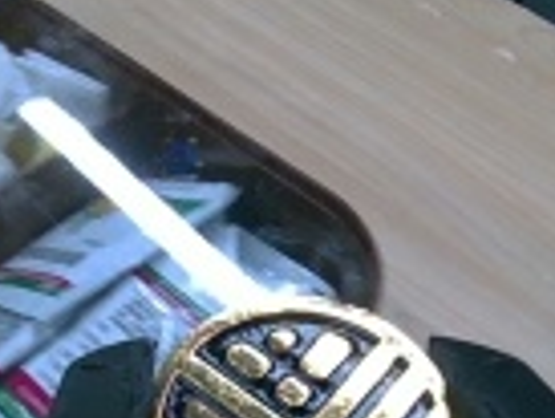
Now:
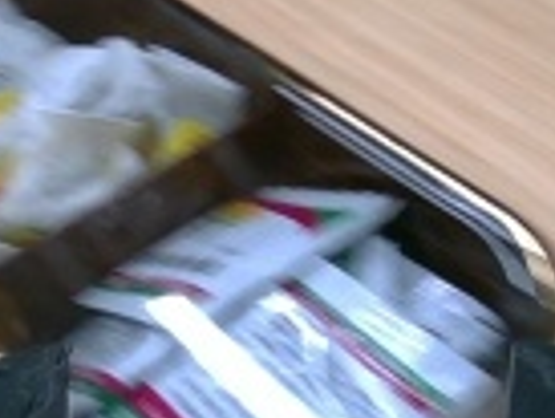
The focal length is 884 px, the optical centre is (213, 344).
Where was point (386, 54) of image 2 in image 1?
[255, 38]
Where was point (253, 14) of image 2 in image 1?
[131, 2]
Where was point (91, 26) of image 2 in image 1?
out of view
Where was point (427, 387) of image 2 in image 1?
hidden
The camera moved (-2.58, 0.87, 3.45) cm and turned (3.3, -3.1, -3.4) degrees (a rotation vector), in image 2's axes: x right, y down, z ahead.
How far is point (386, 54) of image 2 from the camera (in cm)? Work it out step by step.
Same point in image 1: (255, 38)
Lens distortion: small
With the camera's turn undone = (255, 38) rotated by (-3.3, 3.1, 3.4) degrees = (318, 97)
Disparity in x = 318 - 386 = -68 px
Pixels from centre = 318 - 213 = 105 px
Depth = (focal length * move right - pixels from centre * move ahead) / disparity = (884 * (-2.58) - 105 * 3.45) / (-68) = (-2280.72 - 362.25) / (-68) = -2642.97 / (-68) = 38.9 cm
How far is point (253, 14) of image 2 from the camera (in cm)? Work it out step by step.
Same point in image 1: (131, 2)
Lens distortion: small
With the camera's turn undone = (131, 2) rotated by (-3.3, 3.1, 3.4) degrees = (199, 57)
Disparity in x = 199 - 253 = -54 px
Pixels from centre = 199 - 213 = -14 px
Depth = (focal length * move right - pixels from centre * move ahead) / disparity = (884 * (-2.58) - (-14) * 3.45) / (-54) = (-2280.72 - (-48.3)) / (-54) = -2232.42 / (-54) = 41.3 cm
